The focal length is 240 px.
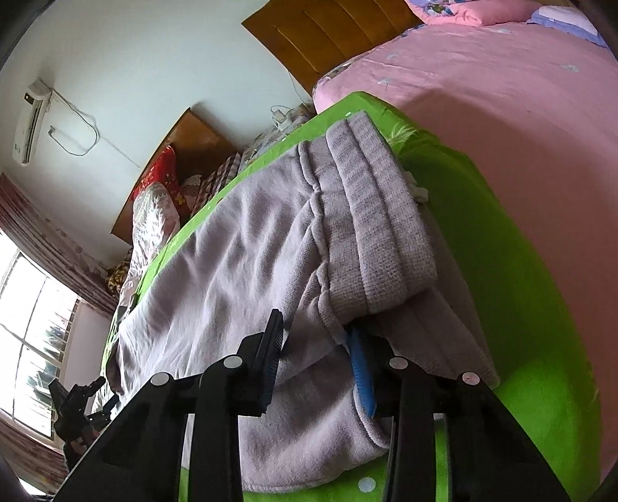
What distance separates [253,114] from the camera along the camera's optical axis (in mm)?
1368

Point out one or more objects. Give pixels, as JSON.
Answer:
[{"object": "pants", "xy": [216, 271]}, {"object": "pink-sheeted bed", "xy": [508, 94]}, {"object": "window", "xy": [27, 320]}]

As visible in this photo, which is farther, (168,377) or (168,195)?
(168,195)

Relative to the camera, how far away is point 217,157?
1.53 m

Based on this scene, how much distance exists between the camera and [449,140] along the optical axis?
300 millimetres

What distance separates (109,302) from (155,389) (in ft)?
8.37

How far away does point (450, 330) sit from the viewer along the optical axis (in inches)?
3.80

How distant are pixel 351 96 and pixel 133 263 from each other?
5.832 feet

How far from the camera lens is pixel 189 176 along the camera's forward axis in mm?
1568

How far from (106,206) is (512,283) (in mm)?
2580

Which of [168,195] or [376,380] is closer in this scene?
[376,380]

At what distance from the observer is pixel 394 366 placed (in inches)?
2.82

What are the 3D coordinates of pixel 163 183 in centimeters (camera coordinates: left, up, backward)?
(91.7, 42.9, -130.6)

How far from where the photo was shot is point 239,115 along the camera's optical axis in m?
1.36

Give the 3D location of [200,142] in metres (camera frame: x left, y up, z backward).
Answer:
(0.731, 0.737, -1.425)

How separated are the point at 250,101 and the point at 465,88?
4.351 ft

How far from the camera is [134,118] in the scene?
120.1 centimetres

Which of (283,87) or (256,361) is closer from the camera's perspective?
(256,361)
